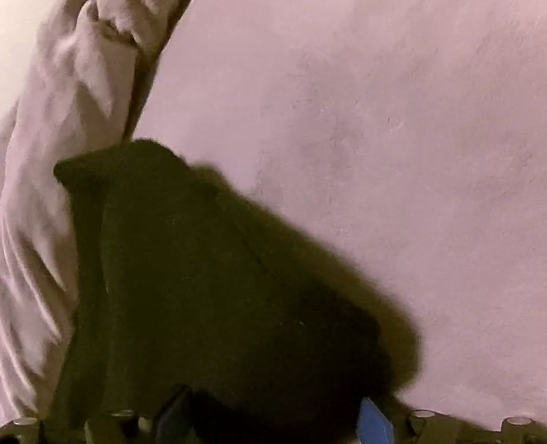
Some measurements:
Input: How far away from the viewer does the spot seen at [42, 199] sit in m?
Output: Looking through the camera, the spot seen at [42, 199] is about 0.450 m away.
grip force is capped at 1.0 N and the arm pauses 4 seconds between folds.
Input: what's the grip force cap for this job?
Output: the grip force is capped at 1.0 N.
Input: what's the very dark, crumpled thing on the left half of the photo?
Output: a piece of dark cloth
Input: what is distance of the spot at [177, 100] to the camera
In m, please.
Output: The spot at [177, 100] has a depth from the camera of 0.380 m.
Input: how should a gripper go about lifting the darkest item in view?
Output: pinch a loose fold near its edge and lift slowly so it doesn't drag or bunch up.
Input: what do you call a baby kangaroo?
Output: a joey
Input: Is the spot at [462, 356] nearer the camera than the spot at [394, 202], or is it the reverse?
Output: Weighing the spot at [462, 356] against the spot at [394, 202] for camera distance, the nearer is the spot at [462, 356].
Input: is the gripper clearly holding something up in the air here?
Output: no, nothing is clearly being held up in the air.
